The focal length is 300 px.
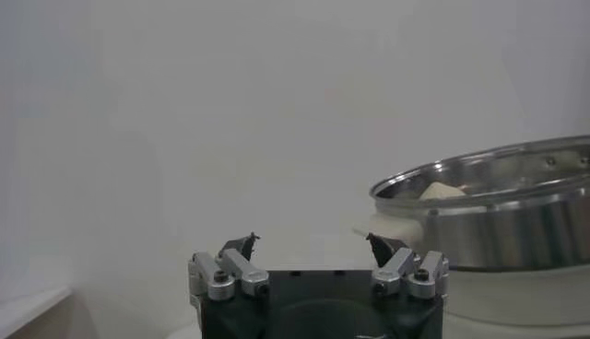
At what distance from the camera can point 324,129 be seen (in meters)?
0.687

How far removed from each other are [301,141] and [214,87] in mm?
224

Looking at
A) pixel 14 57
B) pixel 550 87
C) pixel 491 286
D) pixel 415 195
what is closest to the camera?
pixel 491 286

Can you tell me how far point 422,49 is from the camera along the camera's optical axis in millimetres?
690

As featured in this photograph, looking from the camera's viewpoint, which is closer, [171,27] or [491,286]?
[491,286]

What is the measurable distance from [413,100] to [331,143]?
216mm

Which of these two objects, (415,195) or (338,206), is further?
(338,206)

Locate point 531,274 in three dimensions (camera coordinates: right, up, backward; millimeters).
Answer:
(202, -89, -258)

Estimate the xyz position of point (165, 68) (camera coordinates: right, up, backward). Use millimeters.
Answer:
(-279, 217, -642)

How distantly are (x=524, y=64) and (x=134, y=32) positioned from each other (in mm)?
891

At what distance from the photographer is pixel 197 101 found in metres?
0.656

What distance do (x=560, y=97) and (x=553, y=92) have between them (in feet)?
0.077

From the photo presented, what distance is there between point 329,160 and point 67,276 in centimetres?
64.5

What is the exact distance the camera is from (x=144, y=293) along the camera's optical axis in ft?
2.272

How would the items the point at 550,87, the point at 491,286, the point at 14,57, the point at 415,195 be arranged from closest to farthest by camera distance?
the point at 491,286, the point at 415,195, the point at 14,57, the point at 550,87

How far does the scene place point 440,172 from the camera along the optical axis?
480 mm

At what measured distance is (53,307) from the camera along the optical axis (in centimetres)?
67.8

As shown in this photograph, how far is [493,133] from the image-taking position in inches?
28.73

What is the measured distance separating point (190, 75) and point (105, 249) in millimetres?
431

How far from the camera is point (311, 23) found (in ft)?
2.165

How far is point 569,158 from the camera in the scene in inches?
15.13

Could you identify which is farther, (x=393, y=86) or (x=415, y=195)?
(x=393, y=86)

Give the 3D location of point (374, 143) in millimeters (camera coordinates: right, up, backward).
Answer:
(181, 63, -702)
